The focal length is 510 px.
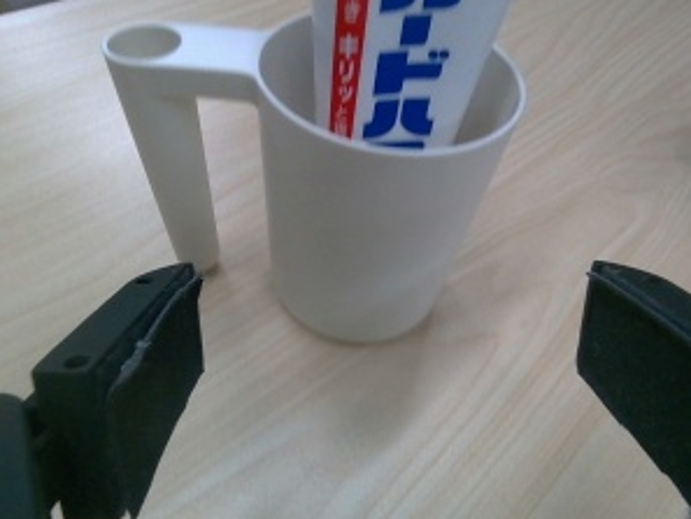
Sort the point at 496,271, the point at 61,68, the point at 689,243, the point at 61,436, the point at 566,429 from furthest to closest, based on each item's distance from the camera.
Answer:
the point at 61,68
the point at 689,243
the point at 496,271
the point at 566,429
the point at 61,436

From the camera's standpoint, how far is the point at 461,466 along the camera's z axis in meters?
0.17

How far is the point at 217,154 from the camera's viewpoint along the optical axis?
0.26 meters

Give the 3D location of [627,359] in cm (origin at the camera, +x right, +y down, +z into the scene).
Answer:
(4.5, 1.6, 8.0)

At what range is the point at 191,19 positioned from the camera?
340 mm

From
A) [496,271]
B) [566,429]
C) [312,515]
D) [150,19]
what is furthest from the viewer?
[150,19]

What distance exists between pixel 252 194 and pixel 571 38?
280mm

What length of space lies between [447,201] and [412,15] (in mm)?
47

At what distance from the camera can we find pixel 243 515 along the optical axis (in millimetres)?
155

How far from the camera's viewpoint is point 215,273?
21.1 centimetres

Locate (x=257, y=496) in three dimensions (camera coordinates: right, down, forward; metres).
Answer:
(-0.028, 0.075, 0.159)

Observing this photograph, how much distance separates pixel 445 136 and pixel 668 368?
0.09 m

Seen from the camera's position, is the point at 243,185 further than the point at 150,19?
No

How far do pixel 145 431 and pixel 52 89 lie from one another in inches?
10.79

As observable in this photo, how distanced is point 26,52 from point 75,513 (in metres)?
0.32

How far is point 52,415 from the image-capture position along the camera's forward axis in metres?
0.06

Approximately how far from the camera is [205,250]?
199mm

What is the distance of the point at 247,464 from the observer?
0.17 meters

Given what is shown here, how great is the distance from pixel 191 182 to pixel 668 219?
0.767 feet

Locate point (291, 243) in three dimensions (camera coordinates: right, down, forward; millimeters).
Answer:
(-17, -5, 162)

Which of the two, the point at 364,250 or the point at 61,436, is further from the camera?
the point at 364,250

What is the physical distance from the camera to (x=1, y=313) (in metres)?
0.19
